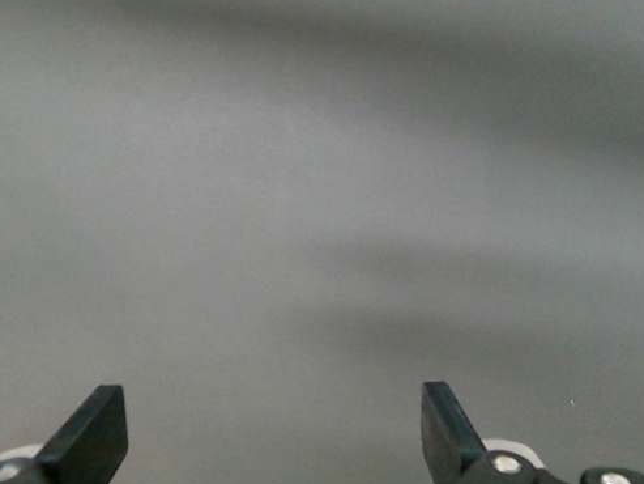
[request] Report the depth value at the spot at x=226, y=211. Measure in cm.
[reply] 55.0
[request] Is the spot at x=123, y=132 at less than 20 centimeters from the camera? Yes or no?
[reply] no
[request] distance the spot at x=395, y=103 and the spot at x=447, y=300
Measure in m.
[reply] 0.216
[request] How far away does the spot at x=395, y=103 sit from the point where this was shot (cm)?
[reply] 52.1
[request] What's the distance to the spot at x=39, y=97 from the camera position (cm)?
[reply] 54.1
